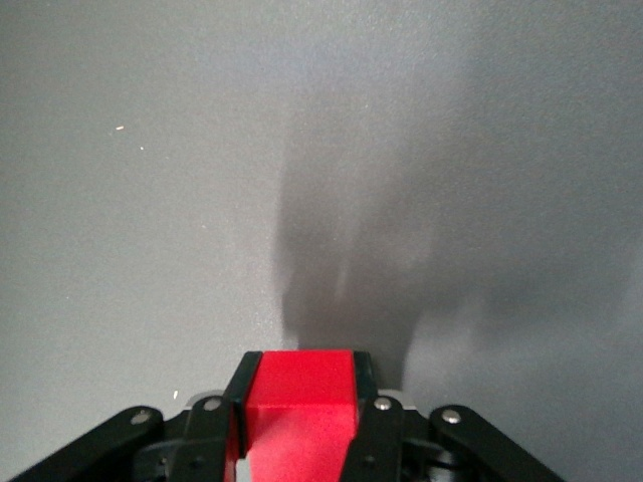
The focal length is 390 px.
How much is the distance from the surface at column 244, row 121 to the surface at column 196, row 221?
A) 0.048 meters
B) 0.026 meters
A) 0.048 meters
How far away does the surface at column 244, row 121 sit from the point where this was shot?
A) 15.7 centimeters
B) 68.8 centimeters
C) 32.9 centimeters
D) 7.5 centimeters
A) 15.7 centimeters
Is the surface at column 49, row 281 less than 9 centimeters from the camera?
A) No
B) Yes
A) No
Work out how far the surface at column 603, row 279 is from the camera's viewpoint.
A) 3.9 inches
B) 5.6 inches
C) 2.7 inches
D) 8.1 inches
B) 5.6 inches
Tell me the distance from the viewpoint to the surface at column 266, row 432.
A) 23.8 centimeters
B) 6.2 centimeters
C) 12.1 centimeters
C) 12.1 centimeters
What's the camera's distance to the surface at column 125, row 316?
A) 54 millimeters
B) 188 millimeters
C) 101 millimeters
B) 188 millimeters
